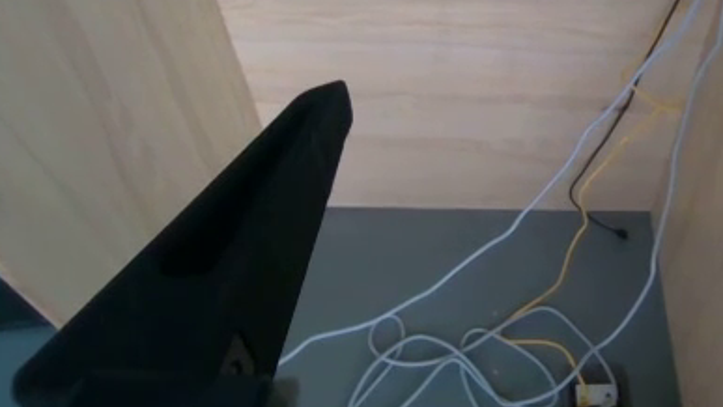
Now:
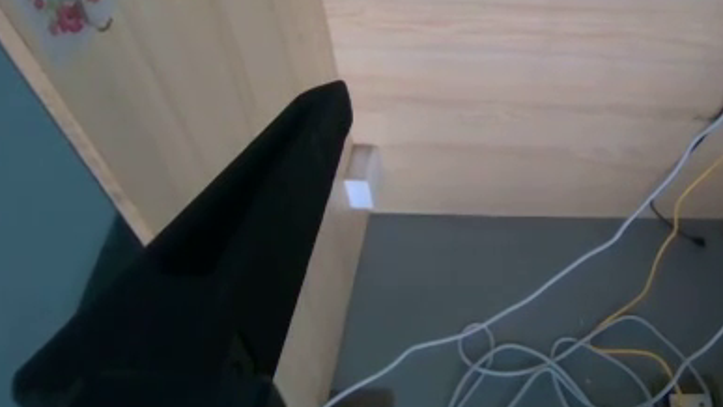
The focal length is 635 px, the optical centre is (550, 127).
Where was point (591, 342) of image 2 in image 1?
[501, 333]
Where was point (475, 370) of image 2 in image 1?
[382, 361]
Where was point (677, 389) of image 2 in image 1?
[579, 378]
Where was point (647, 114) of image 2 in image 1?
[554, 105]
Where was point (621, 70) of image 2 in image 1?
[521, 60]
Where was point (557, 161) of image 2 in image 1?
[472, 152]
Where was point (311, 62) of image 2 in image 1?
[194, 50]
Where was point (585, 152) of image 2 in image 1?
[499, 143]
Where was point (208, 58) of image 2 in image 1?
[24, 38]
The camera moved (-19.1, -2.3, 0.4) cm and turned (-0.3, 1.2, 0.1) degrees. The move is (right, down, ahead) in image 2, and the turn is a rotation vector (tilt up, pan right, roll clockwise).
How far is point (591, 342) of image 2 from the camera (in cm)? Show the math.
Match in image 1: (501, 333)
Lens distortion: small
Corrected for the turn = (501, 333) rotated by (0.3, -1.2, -0.1) degrees = (488, 330)
Shift in x = 488 - 591 = -103 px
Pixels from centre = 488 - 550 = -62 px
Depth = (focal length * move right - pixels from centre * move ahead) / shift = (635 * (-19.1) - (-62) * 0.4) / (-103) = (-12128.5 - (-24.8)) / (-103) = -12103.7 / (-103) = 117.5 cm
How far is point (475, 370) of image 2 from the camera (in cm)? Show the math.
Match in image 1: (382, 361)
Lens distortion: small
Corrected for the turn = (382, 361) rotated by (0.3, -1.2, -0.1) degrees = (368, 359)
Shift in x = 368 - 475 = -107 px
Pixels from centre = 368 - 550 = -182 px
Depth = (focal length * move right - pixels from centre * move ahead) / shift = (635 * (-19.1) - (-182) * 0.4) / (-107) = (-12128.5 - (-72.8)) / (-107) = -12055.7 / (-107) = 112.7 cm
